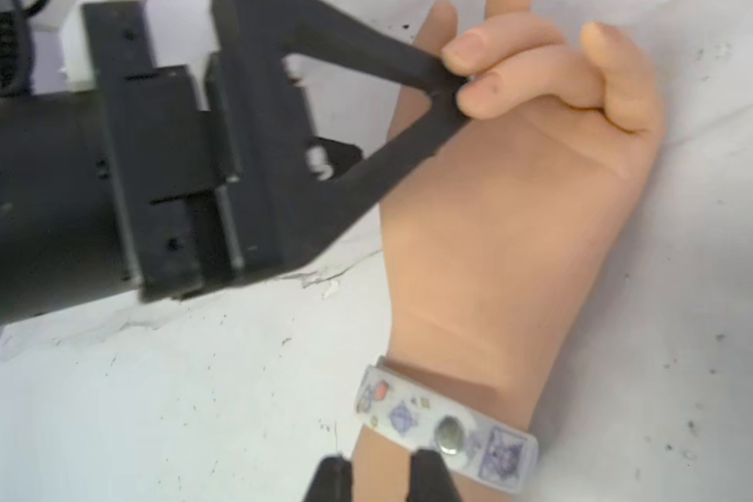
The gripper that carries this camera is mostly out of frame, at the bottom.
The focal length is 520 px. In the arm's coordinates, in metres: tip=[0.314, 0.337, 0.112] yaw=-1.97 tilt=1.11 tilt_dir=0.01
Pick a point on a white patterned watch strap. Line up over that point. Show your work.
White patterned watch strap: pixel (489, 451)
Spot straight below the gripper: (568, 486)
Gap right in the image ~ -0.006 m
Gap up in the image ~ 0.007 m
Image right, in the arm's axes = (cos(yaw), sin(yaw)) = (cos(-1.97), sin(-1.97)) = (-0.389, -0.921)
Image up, in the arm's axes = (-sin(yaw), cos(yaw)) = (0.921, -0.389)
Move = gap right * image right + gap up * image up = -0.006 * (-0.389, -0.921) + 0.007 * (0.921, -0.389) = (0.009, 0.003) m
Goal = tip + move = (0.314, 0.337) + (0.009, 0.003) = (0.323, 0.340) m
Distance to move = sqrt(0.009**2 + 0.003**2) = 0.009 m
Lined up before the move (within 0.02 m)? 0.009 < 0.02, so yes
